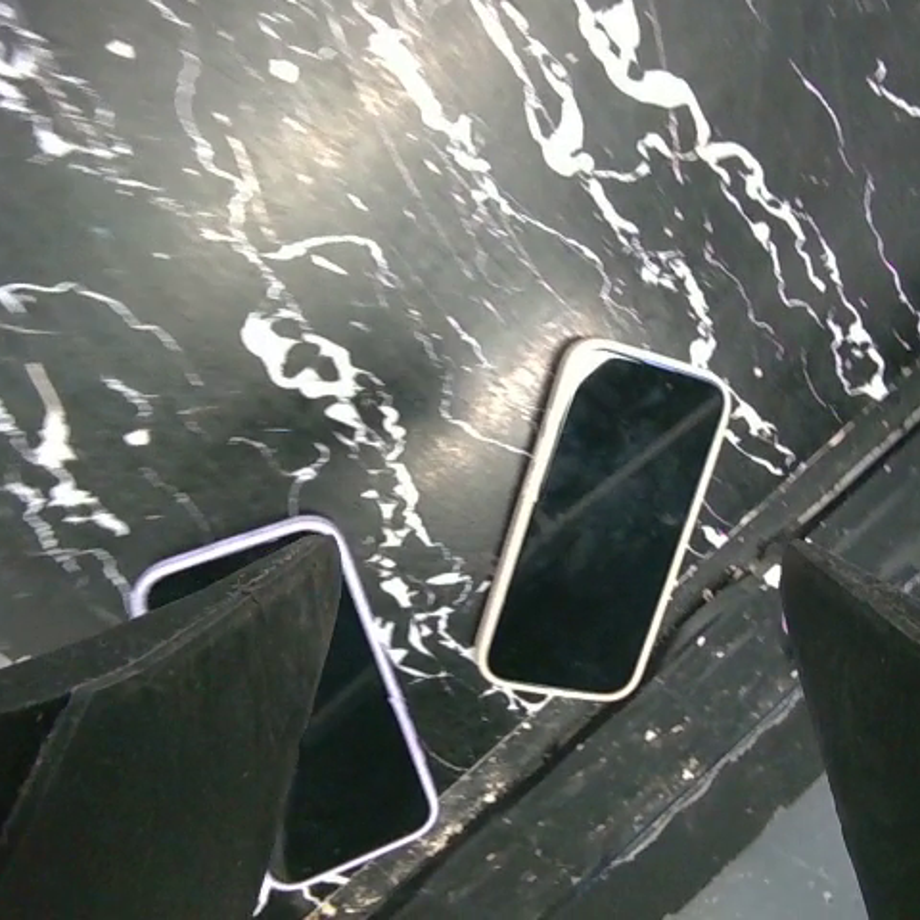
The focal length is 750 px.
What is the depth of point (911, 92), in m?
0.325
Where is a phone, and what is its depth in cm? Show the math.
Pixel: (635, 420)
Endpoints: (548, 692), (656, 355)
Apparent span = sqrt((656 - 548)**2 + (692 - 355)**2) = 354 px
Actual span ~ 15.1 cm
Depth = focal length * actual span / apparent span = 750 * 15.1 / 354 = 32.0 cm
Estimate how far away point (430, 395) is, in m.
0.292
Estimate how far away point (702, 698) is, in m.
0.369
